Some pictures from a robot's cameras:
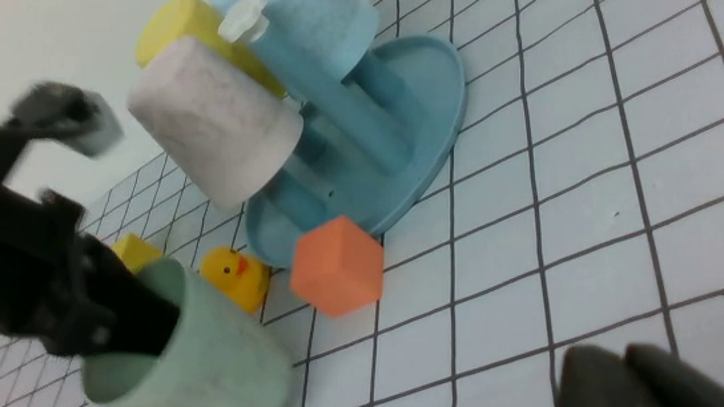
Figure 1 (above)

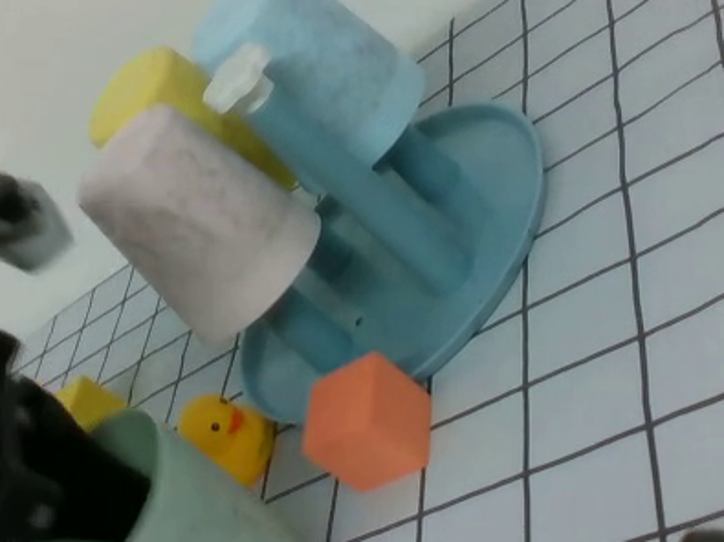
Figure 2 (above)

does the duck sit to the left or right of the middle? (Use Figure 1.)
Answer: Left
